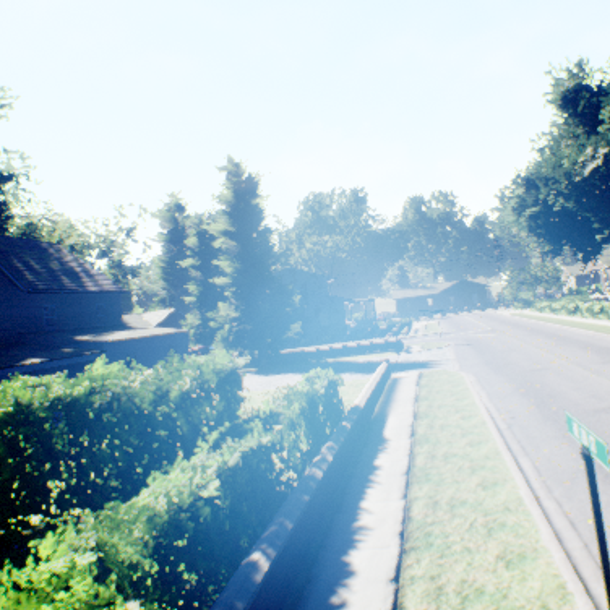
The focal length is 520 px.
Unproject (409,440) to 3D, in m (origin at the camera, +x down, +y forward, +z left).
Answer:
(3.33, 13.05, -2.65)

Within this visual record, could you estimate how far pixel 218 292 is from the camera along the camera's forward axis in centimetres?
5700

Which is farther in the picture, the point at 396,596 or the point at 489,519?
the point at 489,519

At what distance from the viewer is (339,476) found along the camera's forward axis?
10.7 meters

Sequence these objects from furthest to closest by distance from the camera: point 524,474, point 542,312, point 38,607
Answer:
1. point 542,312
2. point 524,474
3. point 38,607

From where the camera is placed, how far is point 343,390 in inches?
916

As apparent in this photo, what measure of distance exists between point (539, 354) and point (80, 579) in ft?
82.9

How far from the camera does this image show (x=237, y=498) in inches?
292

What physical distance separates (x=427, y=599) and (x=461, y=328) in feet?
163

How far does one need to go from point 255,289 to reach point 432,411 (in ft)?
82.3

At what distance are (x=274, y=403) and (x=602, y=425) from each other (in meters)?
7.76

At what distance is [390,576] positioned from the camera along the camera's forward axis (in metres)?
6.83

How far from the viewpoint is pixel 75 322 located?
34.9m

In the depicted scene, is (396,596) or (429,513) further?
(429,513)

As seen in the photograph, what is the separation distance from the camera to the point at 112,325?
38699 mm

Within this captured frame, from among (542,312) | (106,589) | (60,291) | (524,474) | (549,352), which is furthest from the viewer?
(542,312)

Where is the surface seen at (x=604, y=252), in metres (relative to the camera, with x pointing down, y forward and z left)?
(-6.64, 62.12, -37.82)

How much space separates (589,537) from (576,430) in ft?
14.7

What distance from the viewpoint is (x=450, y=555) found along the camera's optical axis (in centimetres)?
707

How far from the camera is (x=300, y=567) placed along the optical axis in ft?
24.4

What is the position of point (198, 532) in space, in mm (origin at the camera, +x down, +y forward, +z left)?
(2578, 6306, 1178)

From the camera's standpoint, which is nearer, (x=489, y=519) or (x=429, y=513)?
(x=489, y=519)

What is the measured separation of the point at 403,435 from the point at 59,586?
410 inches
